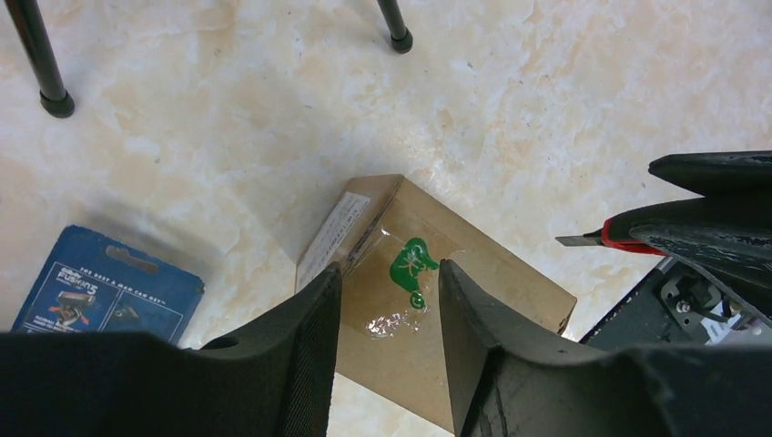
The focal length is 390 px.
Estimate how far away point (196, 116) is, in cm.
32.0
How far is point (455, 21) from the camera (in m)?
0.366
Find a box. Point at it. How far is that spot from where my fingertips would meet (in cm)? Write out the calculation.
Where the fingertips would meet: at (392, 269), depth ≈ 14.9 cm
Box: at (390, 231), depth ≈ 17.9 cm
Ahead = object depth - fingertip depth = 17.9 - 14.9 = 3.0 cm
Right of the fingertips ≈ -0.1 cm
Down from the fingertips ≈ -1.3 cm
Straight-line distance = √(ahead² + right² + down²) = √(3.0² + (-0.1)² + (-1.3)²) = 3.3 cm
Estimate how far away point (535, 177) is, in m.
0.397
